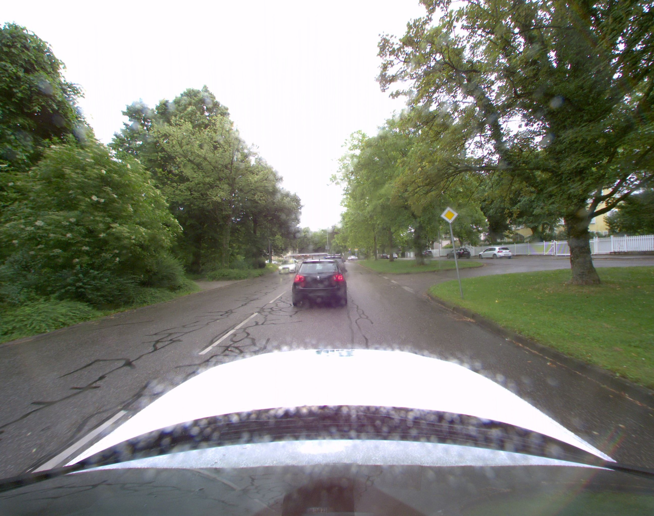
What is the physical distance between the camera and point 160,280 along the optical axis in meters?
11.0

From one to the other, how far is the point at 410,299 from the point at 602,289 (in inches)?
206

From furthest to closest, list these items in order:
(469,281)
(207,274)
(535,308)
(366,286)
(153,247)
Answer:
1. (207,274)
2. (366,286)
3. (469,281)
4. (153,247)
5. (535,308)

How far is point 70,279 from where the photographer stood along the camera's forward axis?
715 centimetres

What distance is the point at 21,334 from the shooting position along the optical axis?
5.67 m

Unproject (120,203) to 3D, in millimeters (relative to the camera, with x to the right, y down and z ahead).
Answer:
(-7027, -1729, 8154)

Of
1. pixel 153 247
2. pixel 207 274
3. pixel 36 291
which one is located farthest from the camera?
pixel 207 274

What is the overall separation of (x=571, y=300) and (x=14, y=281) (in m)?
15.1

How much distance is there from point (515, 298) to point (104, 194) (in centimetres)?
1318

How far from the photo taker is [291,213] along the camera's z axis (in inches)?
1107

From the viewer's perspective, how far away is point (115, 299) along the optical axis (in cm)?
826

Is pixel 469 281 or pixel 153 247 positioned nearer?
pixel 153 247

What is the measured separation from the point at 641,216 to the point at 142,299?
38871 mm

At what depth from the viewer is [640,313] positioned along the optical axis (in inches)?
190

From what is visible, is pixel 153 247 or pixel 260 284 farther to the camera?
pixel 260 284

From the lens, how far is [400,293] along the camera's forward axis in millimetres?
9865

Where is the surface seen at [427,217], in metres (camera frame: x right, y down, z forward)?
(7.39, -3.00, 18.82)

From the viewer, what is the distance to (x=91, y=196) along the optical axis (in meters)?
7.64

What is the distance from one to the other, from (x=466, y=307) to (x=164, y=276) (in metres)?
12.0

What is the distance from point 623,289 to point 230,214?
69.0ft

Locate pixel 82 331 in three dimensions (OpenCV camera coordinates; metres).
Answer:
(-7.27, 2.15, 7.14)

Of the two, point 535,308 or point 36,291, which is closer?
point 535,308

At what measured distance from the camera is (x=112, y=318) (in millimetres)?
7462
